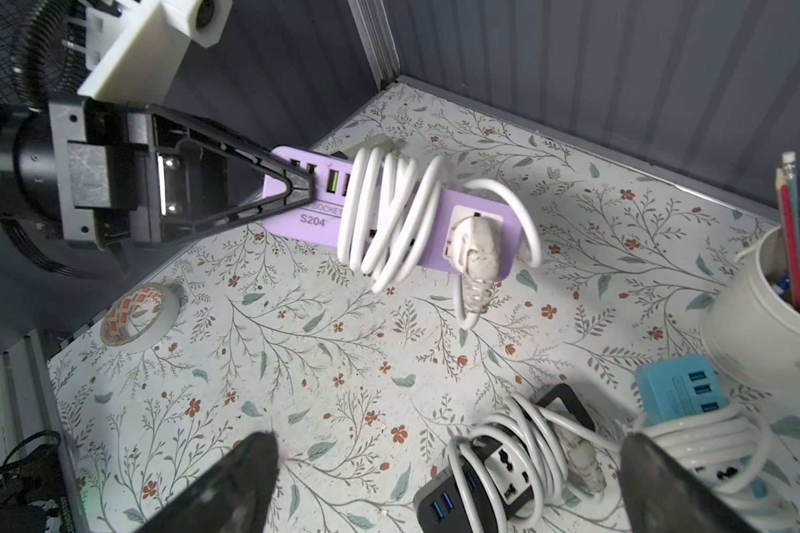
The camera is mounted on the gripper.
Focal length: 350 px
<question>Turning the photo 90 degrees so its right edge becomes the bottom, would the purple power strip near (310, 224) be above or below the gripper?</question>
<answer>above</answer>
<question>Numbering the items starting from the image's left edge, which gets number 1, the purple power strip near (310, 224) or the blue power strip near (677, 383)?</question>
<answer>the purple power strip</answer>
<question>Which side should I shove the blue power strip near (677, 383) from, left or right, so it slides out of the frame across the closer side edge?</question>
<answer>left</answer>
